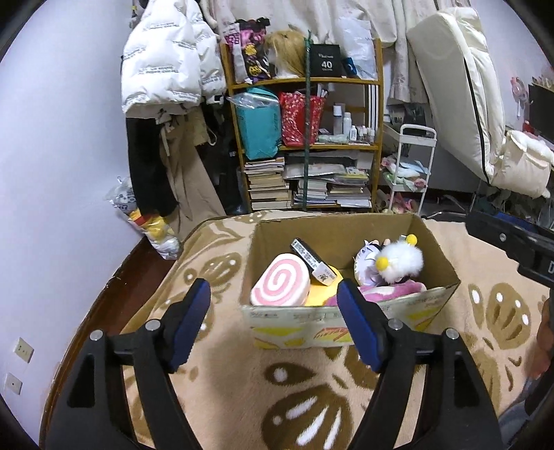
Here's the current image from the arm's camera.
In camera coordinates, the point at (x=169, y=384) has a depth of 0.046 m.
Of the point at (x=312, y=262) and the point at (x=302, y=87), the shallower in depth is the point at (x=312, y=262).
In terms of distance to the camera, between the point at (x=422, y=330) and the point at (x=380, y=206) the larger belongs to the point at (x=380, y=206).
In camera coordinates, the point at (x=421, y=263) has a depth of 0.224 m.
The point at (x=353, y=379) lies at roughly 0.202 m from the camera.
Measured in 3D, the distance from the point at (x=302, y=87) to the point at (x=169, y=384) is 1.030 m.
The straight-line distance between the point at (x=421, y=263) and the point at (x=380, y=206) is 0.963 m.
